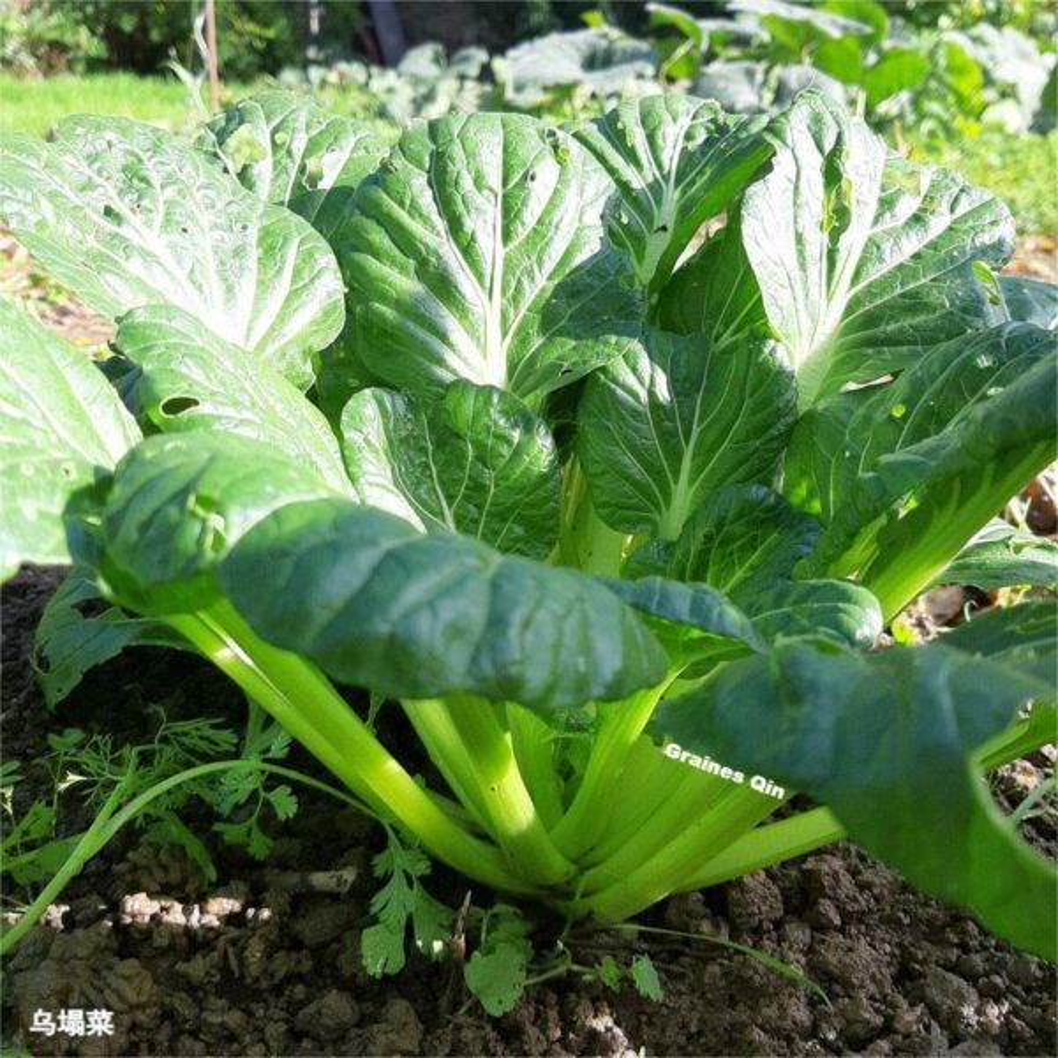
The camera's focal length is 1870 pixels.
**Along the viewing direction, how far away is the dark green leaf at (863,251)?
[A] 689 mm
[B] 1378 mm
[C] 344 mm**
A

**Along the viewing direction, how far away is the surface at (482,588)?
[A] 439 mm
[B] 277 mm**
A

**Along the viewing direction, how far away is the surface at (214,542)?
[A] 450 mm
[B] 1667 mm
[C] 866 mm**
A

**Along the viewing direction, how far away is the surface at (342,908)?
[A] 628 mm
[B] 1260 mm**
A

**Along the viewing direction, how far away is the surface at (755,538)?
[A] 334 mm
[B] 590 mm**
B

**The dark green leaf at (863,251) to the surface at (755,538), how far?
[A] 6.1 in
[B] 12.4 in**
A

